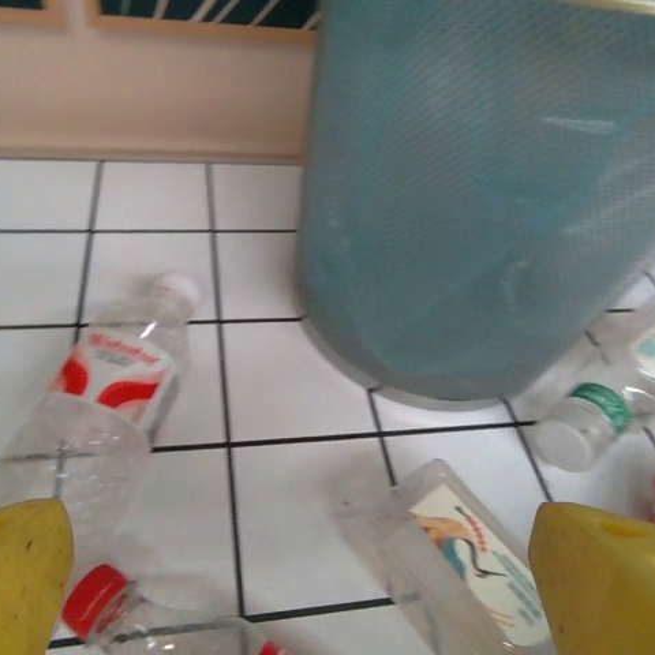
Q1. If this photo were mirrored horizontally, on which side of the gripper would the red label at (112, 396) appear, right or left?
A1. right

Q2. From the camera's view, to sweep the red label at (112, 396) away from the gripper, do you sweep to the right?
A2. no

Q3. If the robot clears objects from left to right in the image, which does it pick first, the bird label at (474, 560) or the green-capped bottle at (617, 396)?
A3. the bird label

Q4. To widen the gap between the green-capped bottle at (617, 396) and the bird label at (474, 560) by moving only the bird label at (474, 560), should it be shoved right or left in the image?
A4. left

Q5. Which of the green-capped bottle at (617, 396) or the bird label at (474, 560) would a wiper moving upward from the image's bottom border reach sooner?
A5. the bird label

